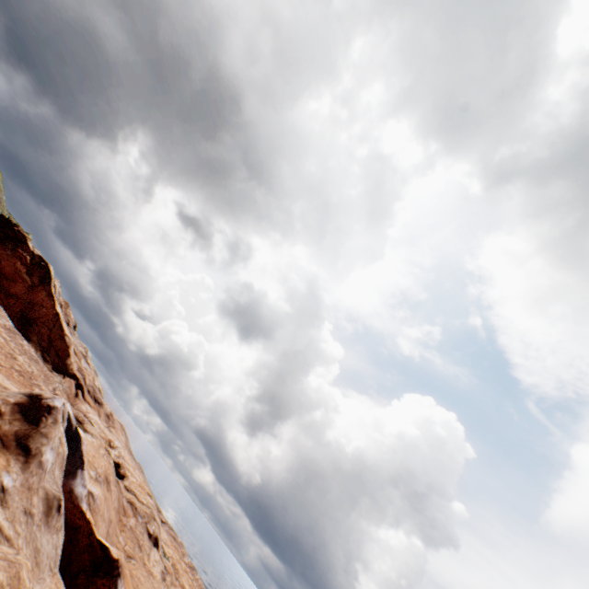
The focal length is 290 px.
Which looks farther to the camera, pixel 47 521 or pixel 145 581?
pixel 145 581

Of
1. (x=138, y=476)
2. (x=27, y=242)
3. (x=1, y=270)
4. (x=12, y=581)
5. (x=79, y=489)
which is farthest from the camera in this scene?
(x=138, y=476)

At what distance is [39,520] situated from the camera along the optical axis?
16172 mm

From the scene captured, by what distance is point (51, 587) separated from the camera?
1528 centimetres

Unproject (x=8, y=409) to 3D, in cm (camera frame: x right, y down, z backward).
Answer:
(-1710, 686, -1762)

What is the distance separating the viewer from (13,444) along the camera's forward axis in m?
16.6

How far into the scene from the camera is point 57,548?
1752 cm

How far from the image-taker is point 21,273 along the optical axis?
41.5m

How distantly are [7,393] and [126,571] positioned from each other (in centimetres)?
1588

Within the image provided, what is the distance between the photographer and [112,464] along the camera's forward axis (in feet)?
97.1

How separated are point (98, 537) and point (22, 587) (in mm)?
12739

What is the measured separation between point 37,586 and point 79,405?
1389 inches

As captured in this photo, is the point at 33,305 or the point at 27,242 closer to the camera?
the point at 33,305

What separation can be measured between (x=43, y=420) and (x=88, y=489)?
9372 millimetres

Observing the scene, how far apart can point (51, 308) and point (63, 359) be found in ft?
25.5

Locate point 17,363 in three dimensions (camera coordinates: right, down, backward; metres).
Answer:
(-23.51, 5.91, -25.03)

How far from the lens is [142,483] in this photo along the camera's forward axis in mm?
39188

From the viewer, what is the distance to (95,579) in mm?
20484

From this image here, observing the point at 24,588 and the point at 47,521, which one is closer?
the point at 24,588

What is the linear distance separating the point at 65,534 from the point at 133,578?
7.87 m

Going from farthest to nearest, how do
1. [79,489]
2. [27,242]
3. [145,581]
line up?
[27,242]
[145,581]
[79,489]

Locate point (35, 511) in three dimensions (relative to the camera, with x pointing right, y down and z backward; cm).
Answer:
(-1417, 1186, -1611)

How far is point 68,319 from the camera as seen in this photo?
2282 inches
